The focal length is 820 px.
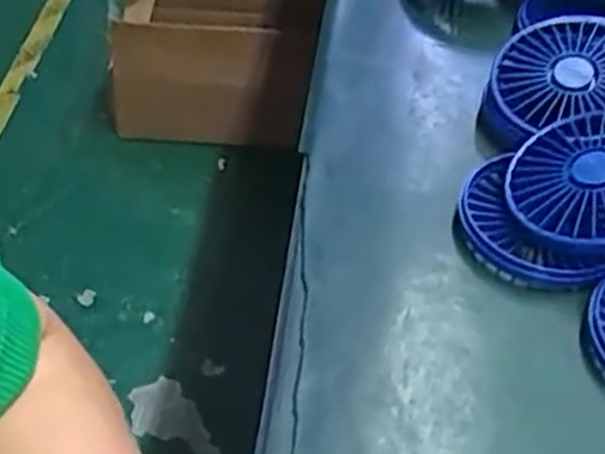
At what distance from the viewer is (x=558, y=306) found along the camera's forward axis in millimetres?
399

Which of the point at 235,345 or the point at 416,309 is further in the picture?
the point at 235,345

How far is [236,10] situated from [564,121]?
1.02 meters

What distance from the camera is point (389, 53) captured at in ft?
1.75

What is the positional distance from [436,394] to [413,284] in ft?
0.21

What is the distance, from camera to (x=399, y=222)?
0.43 m

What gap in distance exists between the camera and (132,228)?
1.42 meters

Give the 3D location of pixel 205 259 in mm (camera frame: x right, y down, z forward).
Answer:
(-158, 53, 1328)

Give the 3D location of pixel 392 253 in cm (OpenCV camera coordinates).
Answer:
(4.5, 1.4, 42.0)

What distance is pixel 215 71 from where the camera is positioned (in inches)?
53.53

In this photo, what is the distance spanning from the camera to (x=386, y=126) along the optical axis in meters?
0.49

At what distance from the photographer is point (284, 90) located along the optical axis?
132.8cm

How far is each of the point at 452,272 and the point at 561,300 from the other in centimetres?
5.4

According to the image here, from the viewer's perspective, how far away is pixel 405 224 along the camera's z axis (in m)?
0.43

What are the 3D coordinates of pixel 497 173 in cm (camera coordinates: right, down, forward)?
(10.4, -2.8, 44.9)

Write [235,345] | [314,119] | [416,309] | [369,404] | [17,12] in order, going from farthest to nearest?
[17,12]
[235,345]
[314,119]
[416,309]
[369,404]

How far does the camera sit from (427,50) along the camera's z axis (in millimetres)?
542

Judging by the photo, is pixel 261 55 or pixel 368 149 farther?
pixel 261 55

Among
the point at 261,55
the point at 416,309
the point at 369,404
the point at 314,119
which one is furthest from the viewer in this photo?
the point at 261,55

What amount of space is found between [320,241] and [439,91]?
14.3 centimetres

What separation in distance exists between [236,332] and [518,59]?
2.561 ft

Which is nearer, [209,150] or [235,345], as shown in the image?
[235,345]

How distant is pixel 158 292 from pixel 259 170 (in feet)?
1.00
